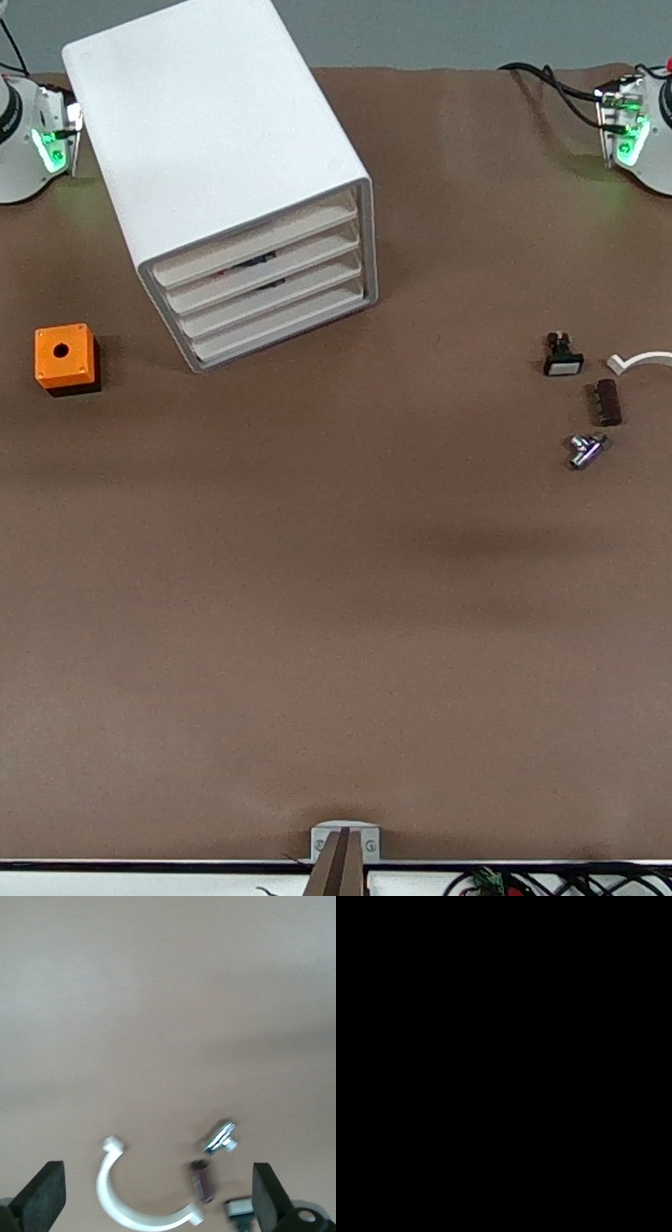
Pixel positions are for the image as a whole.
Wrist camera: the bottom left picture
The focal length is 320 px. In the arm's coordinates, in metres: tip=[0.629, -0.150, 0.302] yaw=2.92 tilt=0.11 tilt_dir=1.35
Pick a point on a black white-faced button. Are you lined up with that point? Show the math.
Black white-faced button: pixel (240, 1209)
Going straight down, the gripper lands at: (171, 1060)
Offset right in the image ≈ 0.103 m
Offset up in the image ≈ -0.239 m
Image right, in the arm's axes = (cos(yaw), sin(yaw)) = (cos(2.92), sin(2.92)) = (-0.976, 0.220)
Image up, in the arm's axes = (-sin(yaw), cos(yaw)) = (-0.220, -0.976)
Move = offset right · image right + offset up · image up = 0.103 · (-0.976, 0.220) + (-0.239) · (-0.220, -0.976) = (-0.048, 0.256) m
Goal = tip + move = (0.629, -0.150) + (-0.048, 0.256) = (0.581, 0.106) m
Distance to move = √((-0.048)² + 0.256²) = 0.260 m
Lined up (within 0.02 m)? 0.260 ≥ 0.02, so no
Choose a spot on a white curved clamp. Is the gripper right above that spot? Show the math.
White curved clamp: pixel (120, 1214)
Going straight down, the gripper lands at: (171, 1060)
Offset right in the image ≈ -0.086 m
Offset up in the image ≈ -0.248 m
Image right, in the arm's axes = (cos(yaw), sin(yaw)) = (cos(2.92), sin(2.92)) = (-0.976, 0.220)
Image up, in the arm's axes = (-sin(yaw), cos(yaw)) = (-0.220, -0.976)
Move = offset right · image right + offset up · image up = -0.086 · (-0.976, 0.220) + (-0.248) · (-0.220, -0.976) = (0.138, 0.223) m
Goal = tip + move = (0.629, -0.150) + (0.138, 0.223) = (0.767, 0.073) m
Distance to move = √(0.138² + 0.223²) = 0.262 m
Lined up (within 0.02 m)? 0.262 ≥ 0.02, so no
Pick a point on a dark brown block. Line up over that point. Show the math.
Dark brown block: pixel (200, 1180)
Going straight down, the gripper lands at: (171, 1060)
Offset right in the image ≈ 0.041 m
Offset up in the image ≈ -0.185 m
Image right, in the arm's axes = (cos(yaw), sin(yaw)) = (cos(2.92), sin(2.92)) = (-0.976, 0.220)
Image up, in the arm's axes = (-sin(yaw), cos(yaw)) = (-0.220, -0.976)
Move = offset right · image right + offset up · image up = 0.041 · (-0.976, 0.220) + (-0.185) · (-0.220, -0.976) = (0.001, 0.190) m
Goal = tip + move = (0.629, -0.150) + (0.001, 0.190) = (0.630, 0.040) m
Distance to move = √(0.001² + 0.190²) = 0.190 m
Lined up already (within 0.02 m)? 0.190 ≥ 0.02, so no
